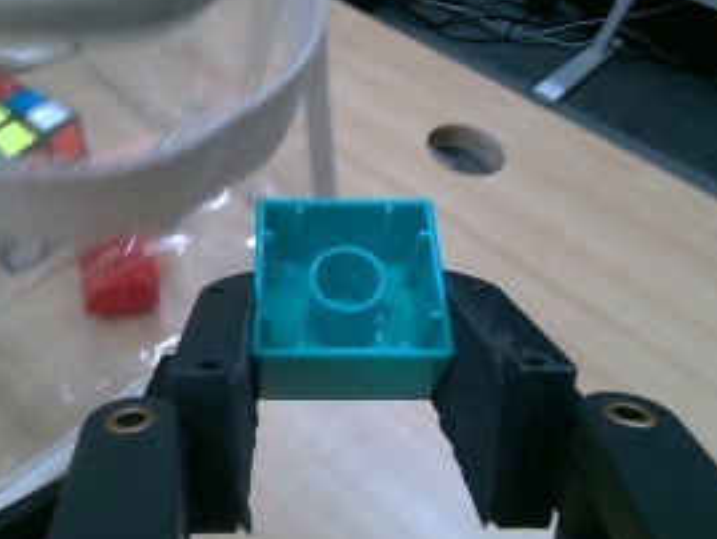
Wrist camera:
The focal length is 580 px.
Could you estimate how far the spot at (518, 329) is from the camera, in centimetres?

8.1

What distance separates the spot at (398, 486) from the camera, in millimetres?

228

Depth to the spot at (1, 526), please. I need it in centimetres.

5.6

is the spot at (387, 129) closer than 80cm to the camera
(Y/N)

Y

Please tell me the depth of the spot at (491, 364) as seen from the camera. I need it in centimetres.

7.6

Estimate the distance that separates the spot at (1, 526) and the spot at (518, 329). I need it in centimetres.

6.6

